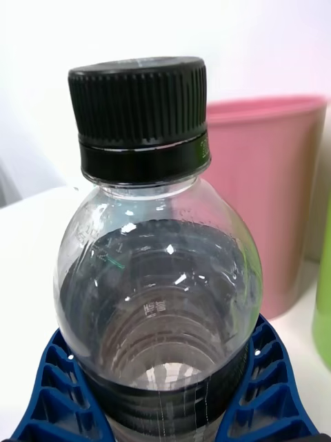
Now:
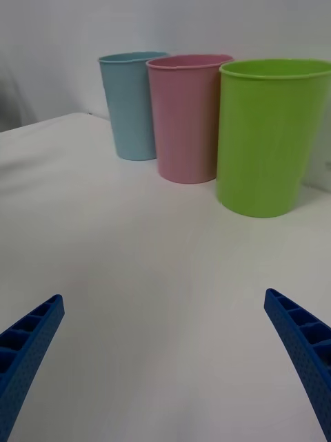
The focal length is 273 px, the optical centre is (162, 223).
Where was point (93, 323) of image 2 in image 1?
out of view
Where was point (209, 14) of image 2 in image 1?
[253, 39]
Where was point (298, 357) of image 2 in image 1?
on the gripper
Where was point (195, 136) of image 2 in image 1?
[266, 246]
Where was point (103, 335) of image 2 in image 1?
out of view
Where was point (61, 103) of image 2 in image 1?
[43, 179]
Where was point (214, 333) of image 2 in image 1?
out of view
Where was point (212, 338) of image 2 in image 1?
out of view
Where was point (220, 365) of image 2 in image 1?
out of view
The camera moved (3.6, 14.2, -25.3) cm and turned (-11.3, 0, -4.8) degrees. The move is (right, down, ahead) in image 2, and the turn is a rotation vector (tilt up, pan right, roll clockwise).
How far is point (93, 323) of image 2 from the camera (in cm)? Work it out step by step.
Same point in image 1: out of view, so can't triangulate
Depth ≈ 32.3 cm
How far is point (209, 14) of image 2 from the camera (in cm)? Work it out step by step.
Same point in image 1: (253, 39)
Lens distortion: too large to triangulate
Depth ≈ 52.4 cm
